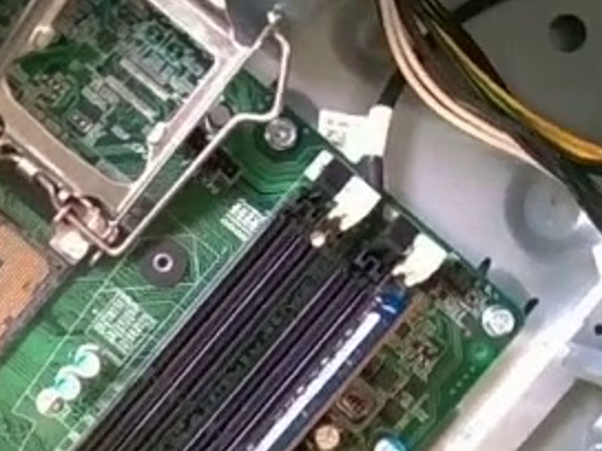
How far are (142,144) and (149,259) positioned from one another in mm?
28

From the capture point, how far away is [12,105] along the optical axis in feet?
0.663

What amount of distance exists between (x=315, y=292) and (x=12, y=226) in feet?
0.248

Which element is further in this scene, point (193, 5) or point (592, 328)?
point (592, 328)

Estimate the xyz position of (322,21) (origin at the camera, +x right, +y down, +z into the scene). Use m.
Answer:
(0.005, -0.053, 0.233)

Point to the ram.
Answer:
(319, 365)

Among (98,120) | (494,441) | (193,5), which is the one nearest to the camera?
(193,5)

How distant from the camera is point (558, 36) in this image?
0.242 metres

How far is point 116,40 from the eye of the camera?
8.43 inches

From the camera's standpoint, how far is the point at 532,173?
24.1 cm

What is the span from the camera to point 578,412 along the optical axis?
24.6 centimetres

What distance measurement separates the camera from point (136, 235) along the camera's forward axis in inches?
8.13

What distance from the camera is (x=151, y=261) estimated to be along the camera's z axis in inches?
8.43

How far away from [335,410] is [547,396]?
0.195ft

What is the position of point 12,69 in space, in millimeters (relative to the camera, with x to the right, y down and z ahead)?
(-71, -38, 209)

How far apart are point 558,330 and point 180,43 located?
0.123 metres

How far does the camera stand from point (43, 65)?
0.691 feet

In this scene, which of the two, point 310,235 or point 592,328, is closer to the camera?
point 310,235
